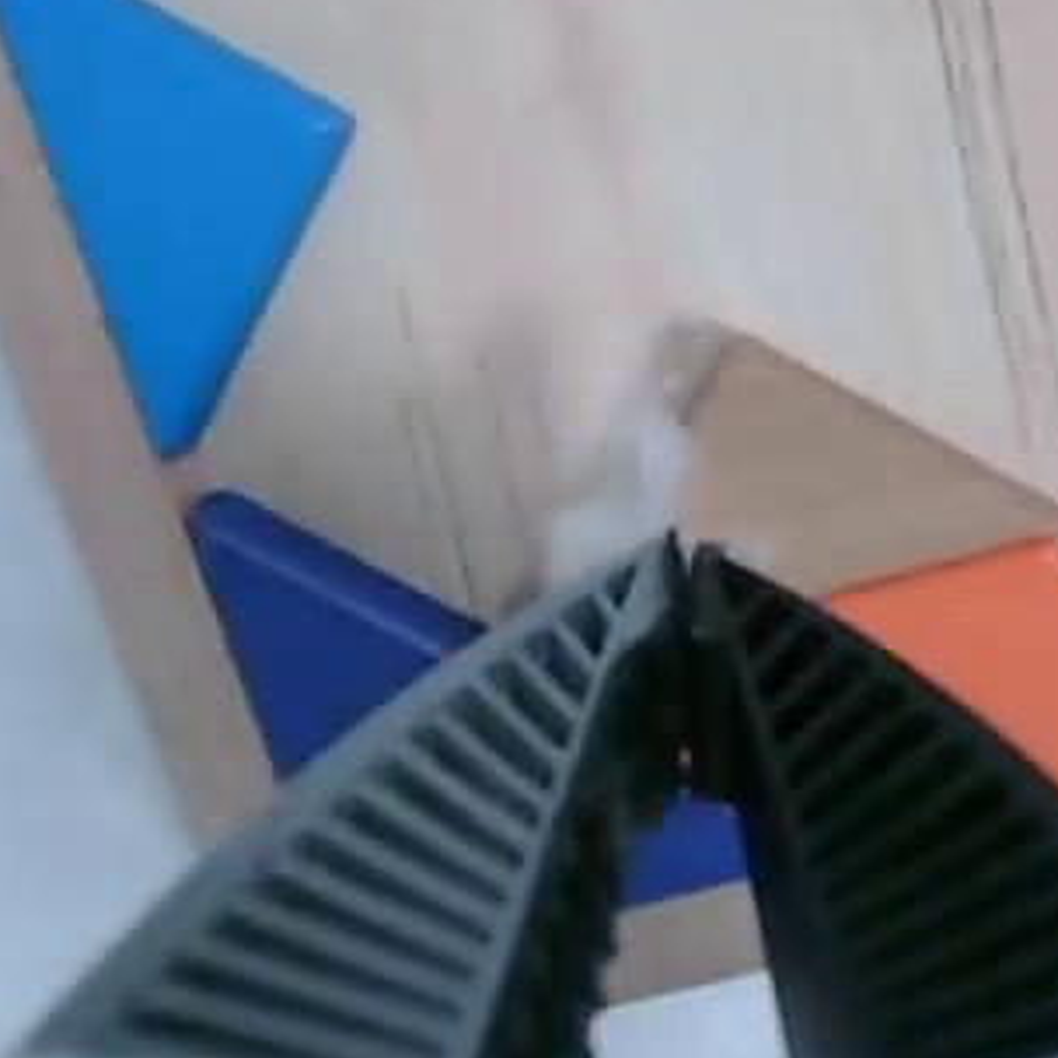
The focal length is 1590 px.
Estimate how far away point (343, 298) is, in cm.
13.3
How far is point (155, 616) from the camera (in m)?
0.14
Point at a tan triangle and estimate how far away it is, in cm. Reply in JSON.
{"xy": [825, 490], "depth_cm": 13.6}
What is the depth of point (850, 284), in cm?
13.2
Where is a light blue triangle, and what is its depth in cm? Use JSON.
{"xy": [190, 158], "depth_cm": 12.7}
